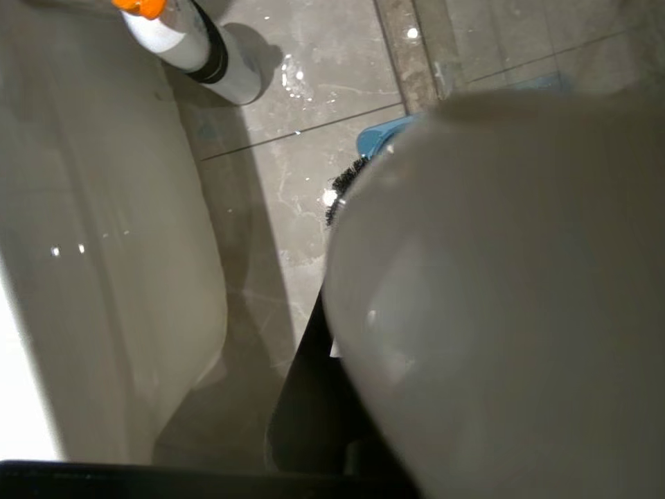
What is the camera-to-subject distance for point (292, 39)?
59.7cm

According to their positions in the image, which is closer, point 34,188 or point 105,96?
point 34,188

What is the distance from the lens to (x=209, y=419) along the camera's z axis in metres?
0.690

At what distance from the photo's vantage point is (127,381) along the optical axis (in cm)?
36.2

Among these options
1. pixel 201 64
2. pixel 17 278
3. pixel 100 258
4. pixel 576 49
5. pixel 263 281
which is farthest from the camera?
pixel 263 281

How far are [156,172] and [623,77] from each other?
0.584 meters

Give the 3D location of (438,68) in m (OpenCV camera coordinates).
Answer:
(0.130, -0.222, 0.536)

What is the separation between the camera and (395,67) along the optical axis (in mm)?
572

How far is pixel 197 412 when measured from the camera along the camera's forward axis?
0.691m

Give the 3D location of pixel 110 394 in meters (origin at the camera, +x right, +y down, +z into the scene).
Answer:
(-0.158, 0.103, 0.325)

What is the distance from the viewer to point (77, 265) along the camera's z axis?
32.5 centimetres

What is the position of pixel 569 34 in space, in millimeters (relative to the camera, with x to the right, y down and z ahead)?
(295, -268, 528)

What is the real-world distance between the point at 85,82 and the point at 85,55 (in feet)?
0.150

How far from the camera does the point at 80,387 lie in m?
0.289

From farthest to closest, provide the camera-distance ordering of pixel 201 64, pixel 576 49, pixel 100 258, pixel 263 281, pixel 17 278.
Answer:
pixel 263 281
pixel 576 49
pixel 201 64
pixel 100 258
pixel 17 278

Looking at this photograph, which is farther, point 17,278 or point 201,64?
point 201,64

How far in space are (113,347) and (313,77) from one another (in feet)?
1.374

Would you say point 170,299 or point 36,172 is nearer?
point 36,172

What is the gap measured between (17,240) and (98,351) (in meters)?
0.098

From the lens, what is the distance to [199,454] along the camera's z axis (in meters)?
0.697

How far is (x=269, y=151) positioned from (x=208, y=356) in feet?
0.980

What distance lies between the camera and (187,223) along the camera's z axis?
0.586 meters

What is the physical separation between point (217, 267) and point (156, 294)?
0.171m
